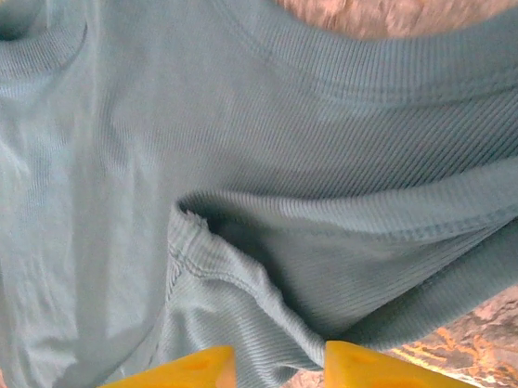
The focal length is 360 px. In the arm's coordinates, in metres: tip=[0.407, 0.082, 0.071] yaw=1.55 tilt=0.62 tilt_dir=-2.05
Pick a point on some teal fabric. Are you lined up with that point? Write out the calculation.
Teal fabric: at (226, 172)
Spot straight below the gripper: (345, 303)
Offset right in the image ≈ -0.060 m
Offset up in the image ≈ 0.046 m
Image right, in the arm's axes = (cos(yaw), sin(yaw)) = (cos(1.55), sin(1.55)) = (0.021, 1.000)
Image up, in the arm's axes = (-sin(yaw), cos(yaw)) = (-1.000, 0.021)
Move = offset right × image right + offset up × image up = -0.060 × (0.021, 1.000) + 0.046 × (-1.000, 0.021) = (-0.047, -0.059) m
Target = tip + move = (0.407, 0.082) + (-0.047, -0.059) = (0.360, 0.023) m
Distance to move = √((-0.047)² + (-0.059)²) = 0.075 m
Lined up (within 0.02 m)? 0.075 ≥ 0.02, so no
